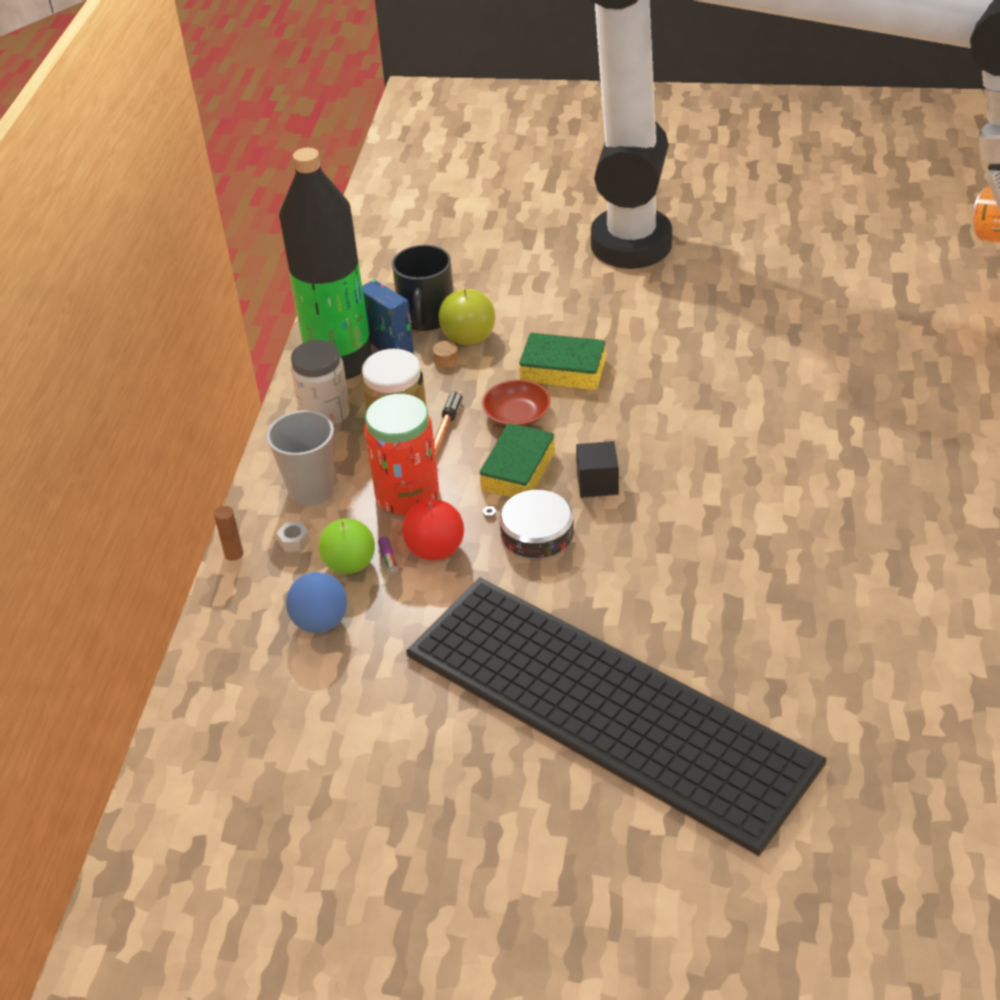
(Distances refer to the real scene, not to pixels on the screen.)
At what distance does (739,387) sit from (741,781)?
24.34 inches

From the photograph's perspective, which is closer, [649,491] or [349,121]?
[649,491]

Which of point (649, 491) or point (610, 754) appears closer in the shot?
point (610, 754)

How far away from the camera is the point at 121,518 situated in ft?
8.039

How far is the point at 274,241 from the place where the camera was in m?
3.629

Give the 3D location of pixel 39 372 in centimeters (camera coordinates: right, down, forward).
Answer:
(-64.3, -17.8, 212.4)

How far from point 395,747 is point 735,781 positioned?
345 mm

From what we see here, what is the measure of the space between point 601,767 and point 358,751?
24.8 cm

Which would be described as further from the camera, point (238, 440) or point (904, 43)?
point (238, 440)

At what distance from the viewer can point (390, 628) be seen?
1.671 meters

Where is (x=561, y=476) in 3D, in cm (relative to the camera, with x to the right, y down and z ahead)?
(7.4, -2.8, 183.2)

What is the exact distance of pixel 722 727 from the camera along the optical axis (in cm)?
153.3

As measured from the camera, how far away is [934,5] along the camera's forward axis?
6.033 ft

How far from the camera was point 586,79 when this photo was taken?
2.514 meters

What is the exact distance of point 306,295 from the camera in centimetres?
189.7

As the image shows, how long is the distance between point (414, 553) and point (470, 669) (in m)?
0.181

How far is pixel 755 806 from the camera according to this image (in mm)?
1463
